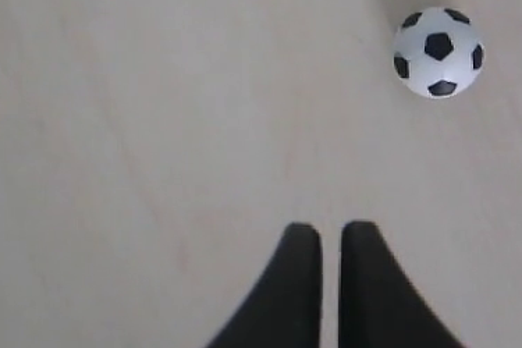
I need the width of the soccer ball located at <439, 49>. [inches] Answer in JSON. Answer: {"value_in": 1.3}
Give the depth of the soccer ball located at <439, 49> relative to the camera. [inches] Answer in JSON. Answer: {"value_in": 9.8}
